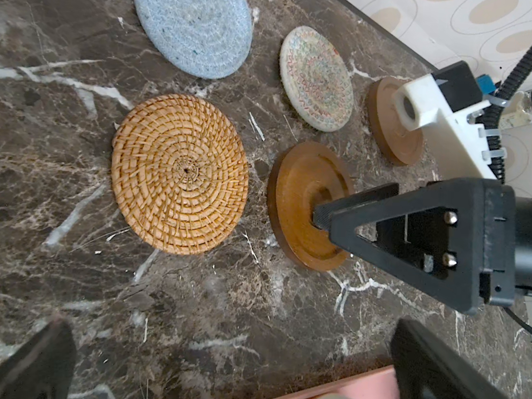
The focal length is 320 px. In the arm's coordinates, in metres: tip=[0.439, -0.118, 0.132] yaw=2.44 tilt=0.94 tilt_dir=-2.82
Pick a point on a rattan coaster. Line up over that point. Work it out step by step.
Rattan coaster: pixel (179, 169)
Going straight down, the gripper lands at: (110, 303)
Offset right in the image: about 0.036 m
Offset up in the image: about 0.079 m
Image right, in the arm's axes = (cos(yaw), sin(yaw)) = (cos(2.44), sin(2.44)) = (-0.764, 0.645)
Image up, in the arm's axes = (-sin(yaw), cos(yaw)) = (-0.645, -0.764)
Move = offset right * image right + offset up * image up = 0.036 * (-0.764, 0.645) + 0.079 * (-0.645, -0.764) = (-0.078, -0.037) m
Target = tip + move = (0.439, -0.118) + (-0.078, -0.037) = (0.361, -0.155) m
Length of the move = sqrt((-0.078)^2 + (-0.037)^2) = 0.086 m
Lined up before moving (within 0.02 m)? 0.086 >= 0.02, so no
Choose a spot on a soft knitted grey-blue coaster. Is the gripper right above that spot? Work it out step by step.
Soft knitted grey-blue coaster: pixel (191, 5)
Going straight down, the gripper lands at: (110, 303)
Offset right in the image: about 0.038 m
Offset up in the image: about 0.203 m
Image right, in the arm's axes = (cos(yaw), sin(yaw)) = (cos(2.44), sin(2.44)) = (-0.764, 0.645)
Image up, in the arm's axes = (-sin(yaw), cos(yaw)) = (-0.645, -0.764)
Move = offset right * image right + offset up * image up = 0.038 * (-0.764, 0.645) + 0.203 * (-0.645, -0.764) = (-0.160, -0.131) m
Target = tip + move = (0.439, -0.118) + (-0.160, -0.131) = (0.279, -0.249) m
Length of the move = sqrt((-0.160)^2 + (-0.131)^2) = 0.207 m
Lined up (within 0.02 m)? 0.207 >= 0.02, so no
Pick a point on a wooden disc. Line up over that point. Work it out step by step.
Wooden disc: pixel (310, 179)
Going straight down, the gripper lands at: (110, 303)
Offset right in the image: about 0.166 m
Offset up in the image: about 0.088 m
Image right, in the arm's axes = (cos(yaw), sin(yaw)) = (cos(2.44), sin(2.44)) = (-0.764, 0.645)
Image up, in the arm's axes = (-sin(yaw), cos(yaw)) = (-0.645, -0.764)
Move = offset right * image right + offset up * image up = 0.166 * (-0.764, 0.645) + 0.088 * (-0.645, -0.764) = (-0.184, 0.040) m
Target = tip + move = (0.439, -0.118) + (-0.184, 0.040) = (0.255, -0.078) m
Length of the move = sqrt((-0.184)^2 + 0.040^2) = 0.188 m
Lined up before moving (within 0.02 m)? 0.188 >= 0.02, so no
